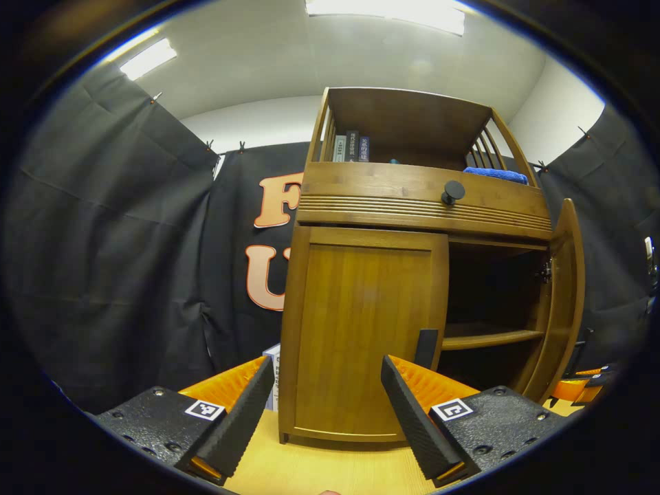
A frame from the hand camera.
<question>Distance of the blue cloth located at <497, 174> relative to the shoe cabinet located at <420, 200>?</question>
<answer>23.7 centimeters</answer>
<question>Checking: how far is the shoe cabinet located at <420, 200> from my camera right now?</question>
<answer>36.2 centimeters</answer>
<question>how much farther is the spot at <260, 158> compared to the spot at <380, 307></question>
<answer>74.1 centimeters</answer>
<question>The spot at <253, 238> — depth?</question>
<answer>95.9 centimeters</answer>
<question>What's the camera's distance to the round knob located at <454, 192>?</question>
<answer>31.9 centimeters</answer>
